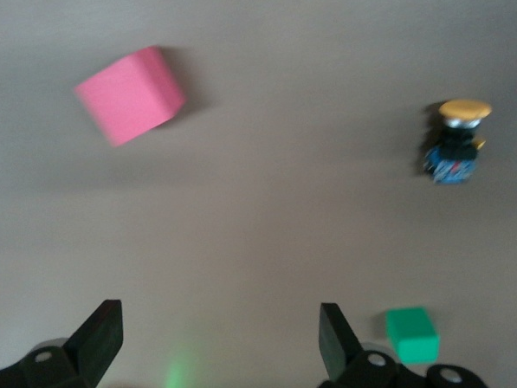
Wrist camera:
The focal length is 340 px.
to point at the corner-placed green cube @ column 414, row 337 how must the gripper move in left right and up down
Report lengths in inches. 9.0 inches right; 5.6 inches down
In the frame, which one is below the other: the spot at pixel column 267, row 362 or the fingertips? the spot at pixel column 267, row 362
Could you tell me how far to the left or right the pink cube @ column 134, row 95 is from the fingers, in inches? 3.1 inches left
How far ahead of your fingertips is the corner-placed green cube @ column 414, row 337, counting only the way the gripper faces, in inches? 9.9 inches
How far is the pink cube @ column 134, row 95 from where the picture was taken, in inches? 11.0 inches
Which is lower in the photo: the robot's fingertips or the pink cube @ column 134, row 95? the robot's fingertips
